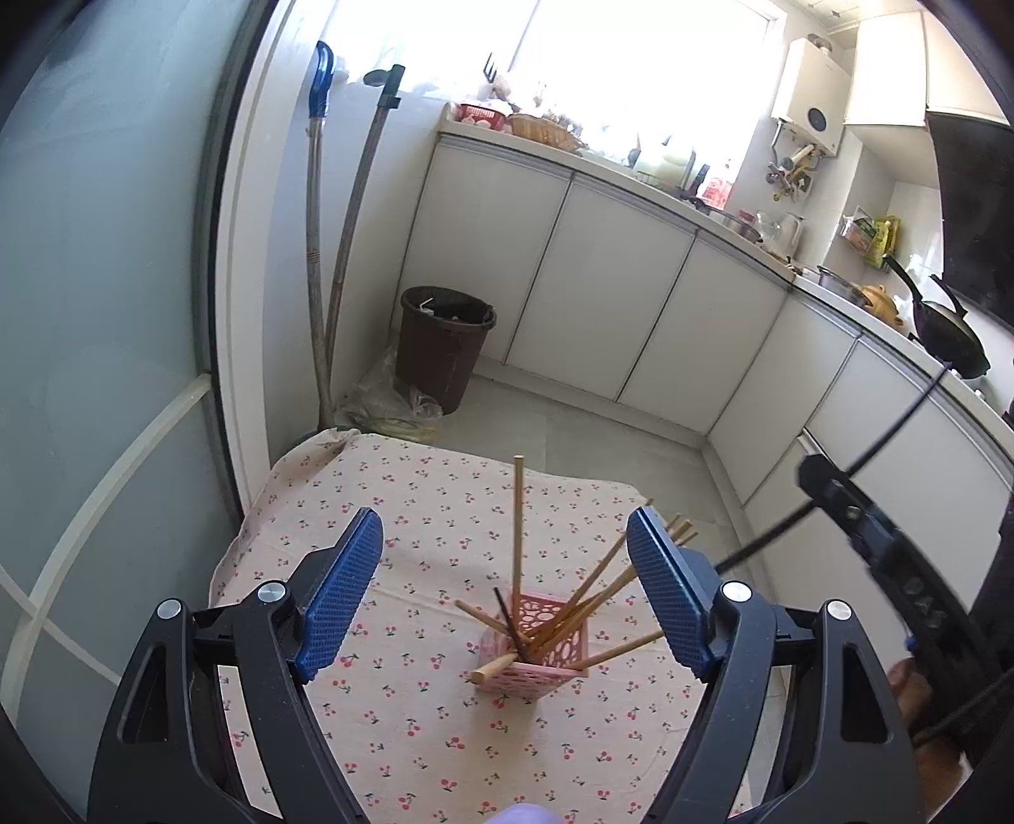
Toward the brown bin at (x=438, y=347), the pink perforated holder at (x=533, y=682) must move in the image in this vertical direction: up.
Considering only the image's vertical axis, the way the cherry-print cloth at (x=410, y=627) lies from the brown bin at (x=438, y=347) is down.
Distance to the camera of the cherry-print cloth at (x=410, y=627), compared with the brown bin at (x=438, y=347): closer.
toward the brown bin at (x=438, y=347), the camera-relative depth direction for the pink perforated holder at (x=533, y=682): farther
